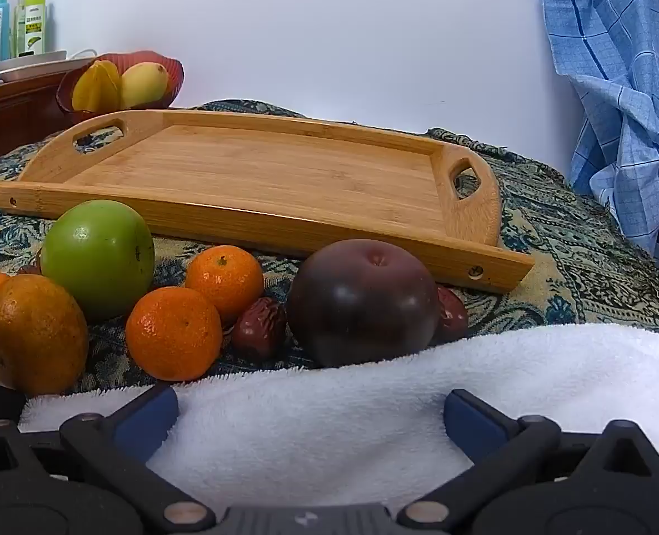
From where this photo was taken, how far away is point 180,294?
16.2 cm.
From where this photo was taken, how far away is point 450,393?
14.3 cm.
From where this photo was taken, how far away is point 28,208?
24.5 cm.
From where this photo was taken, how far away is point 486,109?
73.6 cm.
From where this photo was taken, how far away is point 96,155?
33.2 cm.
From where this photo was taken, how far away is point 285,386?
14.2 cm.
